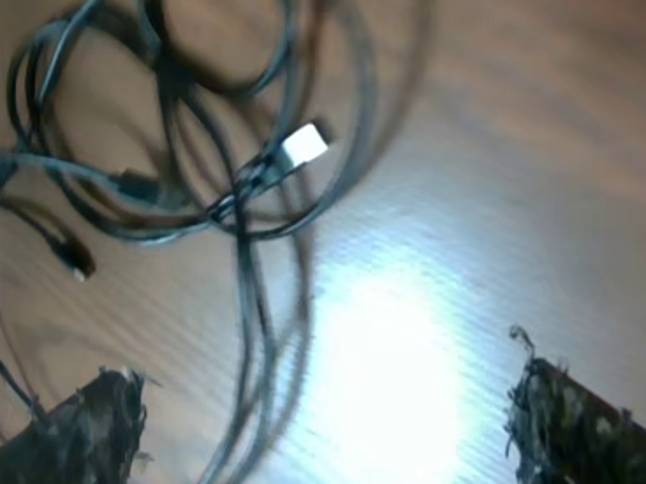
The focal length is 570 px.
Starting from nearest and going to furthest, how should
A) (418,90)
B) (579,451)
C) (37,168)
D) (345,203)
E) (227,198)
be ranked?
1. (579,451)
2. (418,90)
3. (345,203)
4. (227,198)
5. (37,168)

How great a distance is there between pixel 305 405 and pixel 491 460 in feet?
0.28

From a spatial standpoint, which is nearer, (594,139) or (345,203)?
(594,139)

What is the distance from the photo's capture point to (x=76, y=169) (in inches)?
11.50

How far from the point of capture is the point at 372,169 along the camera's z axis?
0.23m

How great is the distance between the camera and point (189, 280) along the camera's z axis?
0.28 meters

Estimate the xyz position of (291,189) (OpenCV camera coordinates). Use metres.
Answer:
(-0.014, -0.023, 0.247)

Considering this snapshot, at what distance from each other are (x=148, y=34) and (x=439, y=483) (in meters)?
0.24

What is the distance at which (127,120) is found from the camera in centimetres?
27.6

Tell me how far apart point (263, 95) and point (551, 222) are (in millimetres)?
127

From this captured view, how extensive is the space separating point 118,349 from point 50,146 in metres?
0.12

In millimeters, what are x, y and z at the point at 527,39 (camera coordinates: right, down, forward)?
(71, -70, 196)

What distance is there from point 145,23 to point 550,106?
177mm

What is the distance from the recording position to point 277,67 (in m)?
0.23

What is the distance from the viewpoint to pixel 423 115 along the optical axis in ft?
0.71

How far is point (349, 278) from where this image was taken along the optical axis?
245 millimetres

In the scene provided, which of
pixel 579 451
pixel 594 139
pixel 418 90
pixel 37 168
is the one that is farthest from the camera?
pixel 37 168

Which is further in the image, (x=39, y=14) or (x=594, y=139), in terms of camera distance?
(x=39, y=14)

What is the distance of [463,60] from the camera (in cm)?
20.6

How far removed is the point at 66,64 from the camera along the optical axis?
0.28 m

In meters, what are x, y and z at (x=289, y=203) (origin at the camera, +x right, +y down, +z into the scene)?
(-0.015, -0.017, 0.249)

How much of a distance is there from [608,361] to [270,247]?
0.14 meters
